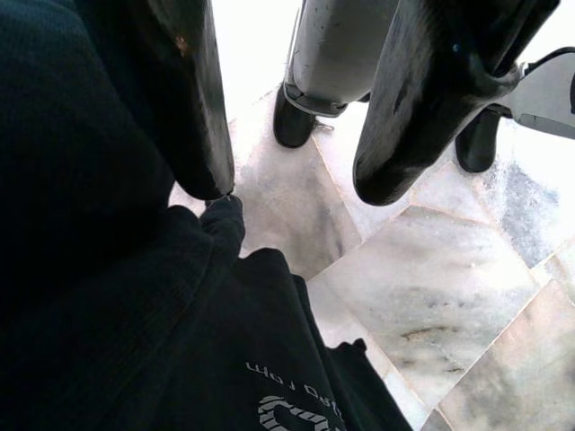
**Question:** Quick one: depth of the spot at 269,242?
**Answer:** 64.4 centimeters

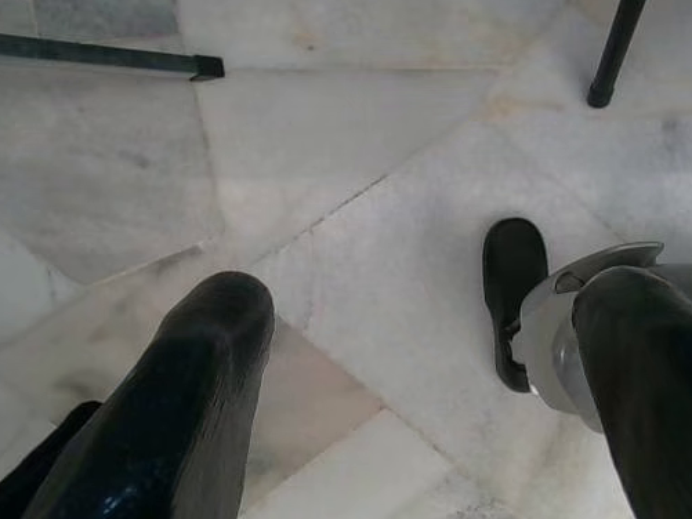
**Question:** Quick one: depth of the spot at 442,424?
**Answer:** 62.3 centimeters

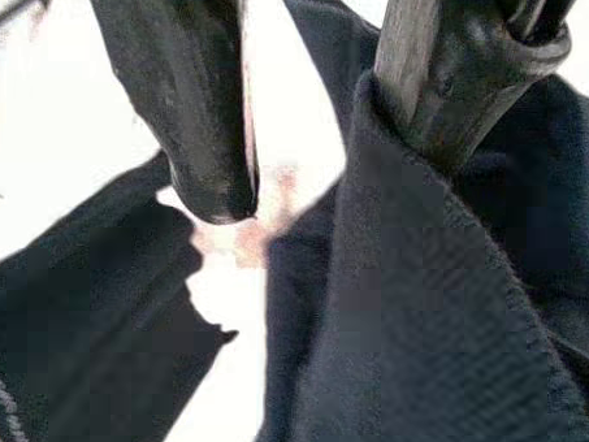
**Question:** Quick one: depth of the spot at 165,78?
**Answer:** 6.5 centimeters

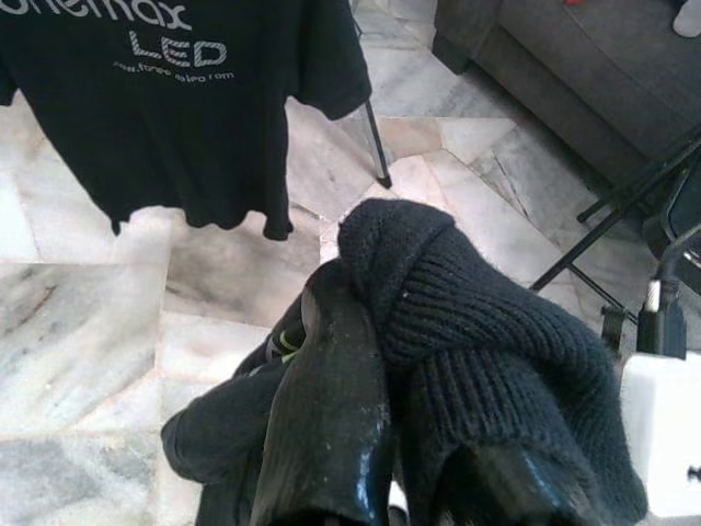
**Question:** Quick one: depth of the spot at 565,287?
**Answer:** 108.1 centimeters

